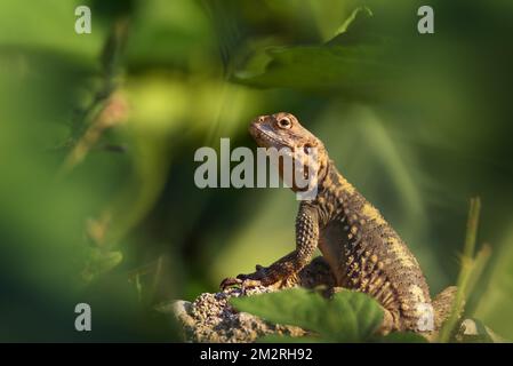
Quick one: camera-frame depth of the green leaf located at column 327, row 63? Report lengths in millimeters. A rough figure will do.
About 565 mm.
